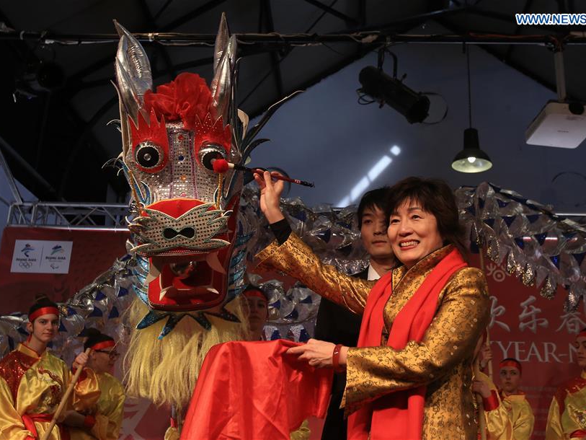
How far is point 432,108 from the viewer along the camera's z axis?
852cm

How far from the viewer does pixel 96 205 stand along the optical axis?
5.82 m

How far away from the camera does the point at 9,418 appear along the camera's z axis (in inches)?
152

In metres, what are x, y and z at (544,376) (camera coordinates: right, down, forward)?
(1.76, 1.10, 5.34)

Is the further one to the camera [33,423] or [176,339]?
[33,423]

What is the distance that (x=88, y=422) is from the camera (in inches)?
174

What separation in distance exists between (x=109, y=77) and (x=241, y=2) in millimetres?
1360

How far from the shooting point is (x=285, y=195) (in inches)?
290

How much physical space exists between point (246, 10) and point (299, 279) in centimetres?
510

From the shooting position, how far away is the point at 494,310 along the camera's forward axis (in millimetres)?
5432

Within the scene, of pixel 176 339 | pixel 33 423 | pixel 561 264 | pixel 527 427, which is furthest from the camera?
pixel 527 427

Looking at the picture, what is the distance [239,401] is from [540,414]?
12.7ft

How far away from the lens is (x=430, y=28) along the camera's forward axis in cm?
893

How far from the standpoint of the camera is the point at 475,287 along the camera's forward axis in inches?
72.6

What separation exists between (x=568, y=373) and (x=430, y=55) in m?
4.51

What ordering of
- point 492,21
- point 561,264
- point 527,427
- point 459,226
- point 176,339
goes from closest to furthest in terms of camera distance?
point 459,226 → point 176,339 → point 561,264 → point 527,427 → point 492,21

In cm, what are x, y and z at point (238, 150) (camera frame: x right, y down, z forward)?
(-17, -22, 244)

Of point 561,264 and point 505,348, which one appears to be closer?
point 561,264

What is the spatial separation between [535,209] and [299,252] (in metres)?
1.20

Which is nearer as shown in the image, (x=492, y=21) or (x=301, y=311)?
(x=301, y=311)

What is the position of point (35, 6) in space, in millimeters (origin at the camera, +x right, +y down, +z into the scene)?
(-1927, -1600, 5765)

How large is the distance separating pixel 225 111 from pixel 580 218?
4022 millimetres

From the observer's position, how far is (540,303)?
18.0 feet
